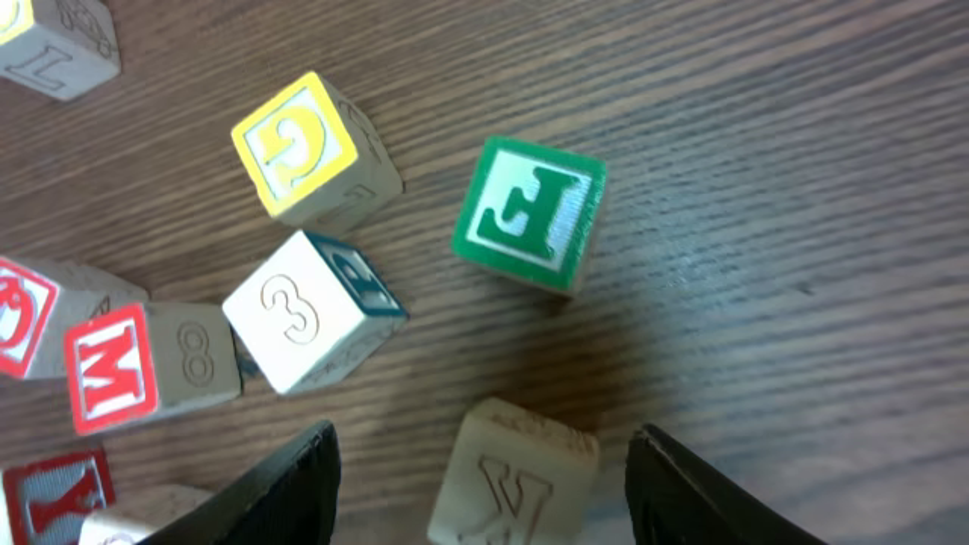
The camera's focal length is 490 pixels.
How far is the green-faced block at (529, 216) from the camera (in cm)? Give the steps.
True span ≈ 3.0 cm
Edge pixels: (512, 275), (549, 149)
Apparent span = √((549 − 512)² + (275 − 149)²) = 131 px
Distance from the camera = focal length × true span / apparent span = 490 × 3.0 / 131 = 11.2 cm
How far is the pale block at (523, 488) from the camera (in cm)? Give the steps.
True span ≈ 3.0 cm
Edge pixels: (449, 466), (584, 506)
Apparent span = √((584 − 449)² + (506 − 466)²) = 141 px
Distance from the camera = focal length × true span / apparent span = 490 × 3.0 / 141 = 10.4 cm
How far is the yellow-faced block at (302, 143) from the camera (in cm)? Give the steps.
True span ≈ 4.0 cm
Edge pixels: (271, 100), (358, 220)
Apparent span = √((358 − 271)² + (220 − 100)²) = 148 px
Distance from the camera = focal length × true span / apparent span = 490 × 4.0 / 148 = 13.2 cm
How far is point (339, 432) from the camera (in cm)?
14.8
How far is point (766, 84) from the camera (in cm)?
13.0
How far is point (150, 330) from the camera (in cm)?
13.3
